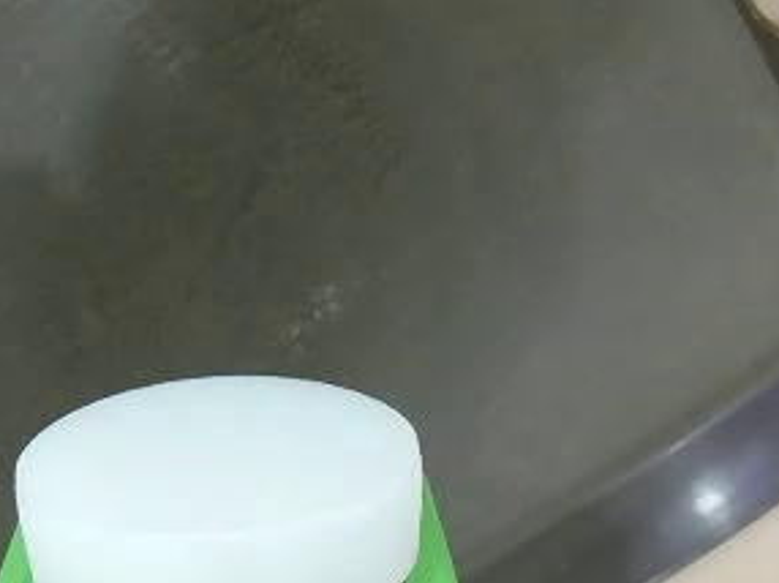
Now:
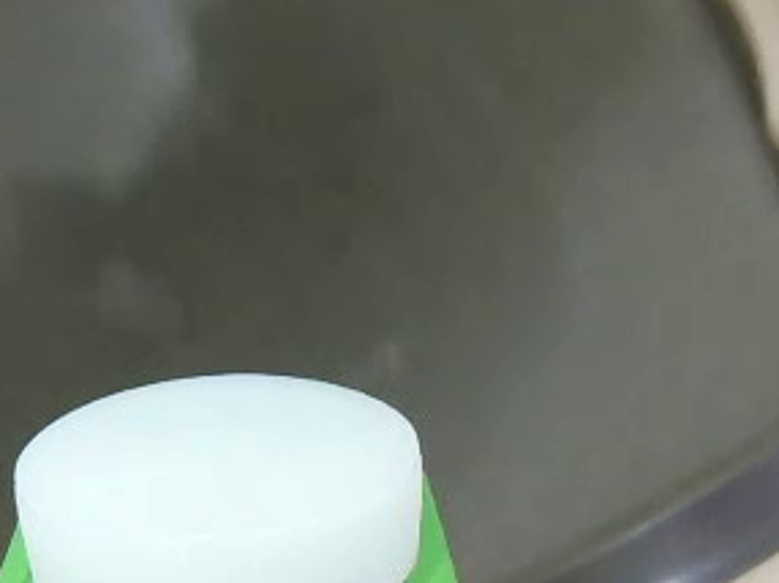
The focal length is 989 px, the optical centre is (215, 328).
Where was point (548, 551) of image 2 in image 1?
[538, 502]
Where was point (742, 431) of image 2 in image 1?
[749, 351]
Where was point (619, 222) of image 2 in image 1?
[584, 120]
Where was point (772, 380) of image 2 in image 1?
out of view
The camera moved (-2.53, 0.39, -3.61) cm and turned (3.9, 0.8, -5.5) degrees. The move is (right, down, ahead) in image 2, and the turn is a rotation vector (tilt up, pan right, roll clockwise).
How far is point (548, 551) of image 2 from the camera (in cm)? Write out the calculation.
Match in image 1: (538, 502)
Lens distortion: too large to triangulate
Estimated depth ~ 29.8 cm
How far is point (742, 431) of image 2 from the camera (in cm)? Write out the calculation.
Match in image 1: (749, 351)
Lens distortion: too large to triangulate
Estimated depth ~ 28.1 cm
